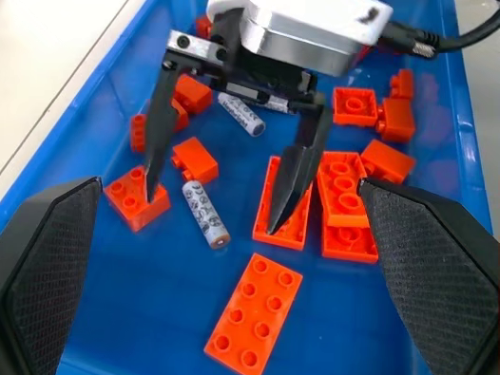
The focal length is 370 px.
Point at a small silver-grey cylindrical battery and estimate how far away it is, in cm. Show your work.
Position in the image: (205, 214)
Edges: (187, 182), (223, 246)
Size in pixels = √((223 - 187)² + (246 - 182)²) = 73 px
Actual size ≈ 4.6 cm
Distance from the camera = focal length · actual size / size in pixels = 370 · 4.6 / 73 = 23.3 cm
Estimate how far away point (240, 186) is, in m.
0.25
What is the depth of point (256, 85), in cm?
17.5
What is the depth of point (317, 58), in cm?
12.3
